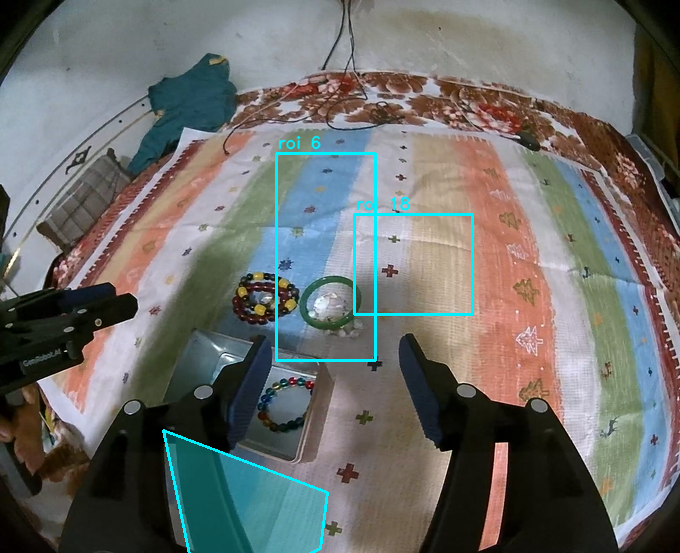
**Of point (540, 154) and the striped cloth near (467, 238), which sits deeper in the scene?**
point (540, 154)

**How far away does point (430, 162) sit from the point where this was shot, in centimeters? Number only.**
47.0

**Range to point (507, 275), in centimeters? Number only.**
30.0

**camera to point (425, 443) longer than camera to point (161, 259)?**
no

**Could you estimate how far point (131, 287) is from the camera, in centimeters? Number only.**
36.6

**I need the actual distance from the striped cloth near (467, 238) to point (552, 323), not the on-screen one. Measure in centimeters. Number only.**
17.2

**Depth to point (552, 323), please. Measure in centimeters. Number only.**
25.0

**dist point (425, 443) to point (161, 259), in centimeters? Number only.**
48.9

